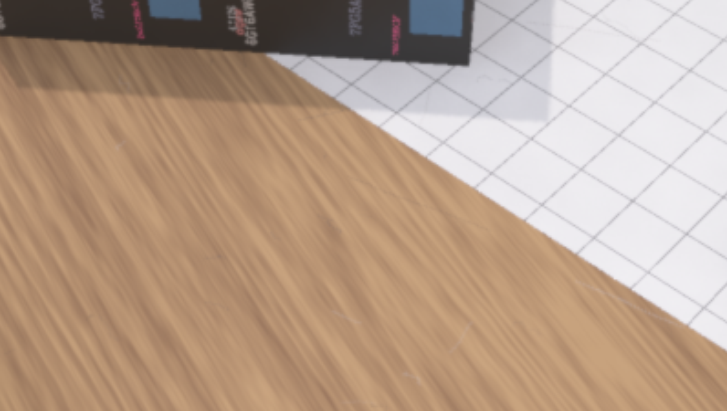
[request] So how far away from us is the spot at (154, 108) in this picture? Give it in centimeters. Digits only.
[reply] 49.7
[request] Check: the spot at (373, 8) nearer than 78 cm to camera? (yes/no)
[reply] yes
[request] What is the true 3D distance from the spot at (547, 247) to the spot at (154, 108)? Give it in centimeters. Digits only.
[reply] 13.3
[request] From where this photo was taken, how far away is the spot at (616, 210)? Give it in centimeters. Digits only.
[reply] 46.6
[request] The spot at (547, 247): less than 70 cm from camera? (yes/no)
[reply] yes
[request] From where this photo was taken, how far away is the spot at (295, 243)? Give it in centimeters. Digits only.
[reply] 46.0
